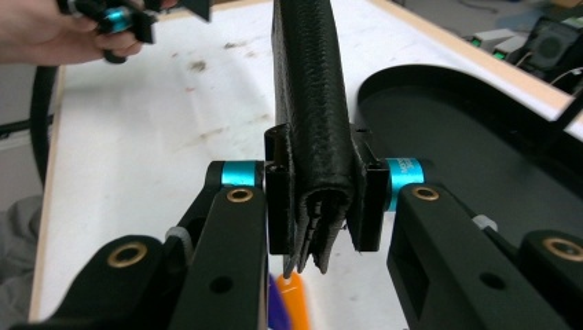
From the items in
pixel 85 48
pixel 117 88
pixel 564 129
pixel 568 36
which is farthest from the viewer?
pixel 568 36

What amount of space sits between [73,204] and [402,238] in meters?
0.279

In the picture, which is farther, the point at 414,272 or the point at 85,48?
the point at 85,48

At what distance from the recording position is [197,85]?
373mm

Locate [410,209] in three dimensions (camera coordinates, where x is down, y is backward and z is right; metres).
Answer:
(0.011, -0.070, 0.028)

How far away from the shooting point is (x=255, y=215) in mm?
68

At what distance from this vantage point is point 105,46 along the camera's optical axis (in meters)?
0.299

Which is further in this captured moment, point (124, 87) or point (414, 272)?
point (124, 87)

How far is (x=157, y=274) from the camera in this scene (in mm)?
55

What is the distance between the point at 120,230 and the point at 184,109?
0.512 ft

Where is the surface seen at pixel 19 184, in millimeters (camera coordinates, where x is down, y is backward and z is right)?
(71, -1035, -946)

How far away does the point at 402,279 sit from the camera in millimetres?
77

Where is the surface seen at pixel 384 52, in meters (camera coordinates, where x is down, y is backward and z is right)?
(-0.159, -0.424, 0.132)

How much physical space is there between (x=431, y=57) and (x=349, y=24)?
14.8 cm

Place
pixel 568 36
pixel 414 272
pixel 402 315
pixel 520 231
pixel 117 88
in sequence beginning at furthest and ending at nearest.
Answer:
1. pixel 568 36
2. pixel 117 88
3. pixel 520 231
4. pixel 402 315
5. pixel 414 272

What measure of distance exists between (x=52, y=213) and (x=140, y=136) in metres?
0.103

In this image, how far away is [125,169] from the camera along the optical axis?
0.921 ft

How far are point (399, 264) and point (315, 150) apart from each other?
0.040 m

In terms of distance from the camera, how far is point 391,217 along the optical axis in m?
0.242

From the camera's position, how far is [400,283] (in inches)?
3.05

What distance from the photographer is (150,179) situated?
10.69 inches
